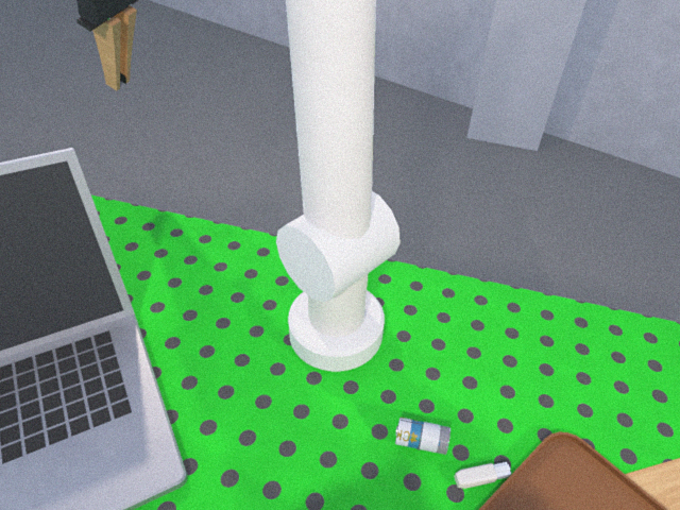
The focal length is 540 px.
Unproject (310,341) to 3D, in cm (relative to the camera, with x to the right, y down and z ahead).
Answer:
(-3.0, 9.2, 58.0)

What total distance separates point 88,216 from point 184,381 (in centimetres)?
19.5

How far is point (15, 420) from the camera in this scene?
0.537 metres

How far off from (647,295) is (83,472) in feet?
6.037

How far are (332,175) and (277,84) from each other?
2.508m

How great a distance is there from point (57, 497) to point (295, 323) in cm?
26.2

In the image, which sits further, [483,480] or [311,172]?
[483,480]

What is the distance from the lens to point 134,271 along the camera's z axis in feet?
2.280

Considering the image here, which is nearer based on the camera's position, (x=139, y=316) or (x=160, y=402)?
(x=160, y=402)

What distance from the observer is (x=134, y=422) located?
1.762 feet

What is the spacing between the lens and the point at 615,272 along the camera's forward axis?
189.1 cm

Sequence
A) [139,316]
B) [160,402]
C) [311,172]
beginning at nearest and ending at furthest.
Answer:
[311,172] → [160,402] → [139,316]

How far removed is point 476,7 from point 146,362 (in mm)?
2321

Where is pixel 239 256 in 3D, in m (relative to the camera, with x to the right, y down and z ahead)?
(-0.130, 0.002, 0.717)

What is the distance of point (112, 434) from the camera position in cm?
52.8

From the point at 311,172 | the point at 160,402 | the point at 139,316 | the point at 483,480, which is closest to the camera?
the point at 311,172

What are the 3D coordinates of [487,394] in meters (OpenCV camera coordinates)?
(0.158, 0.150, 0.576)

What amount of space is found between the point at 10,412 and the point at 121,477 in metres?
0.137

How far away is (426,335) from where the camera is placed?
631 mm

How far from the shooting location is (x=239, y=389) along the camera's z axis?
0.577 metres

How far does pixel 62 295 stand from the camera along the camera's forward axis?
58.6 cm

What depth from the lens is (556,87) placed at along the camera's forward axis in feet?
7.254
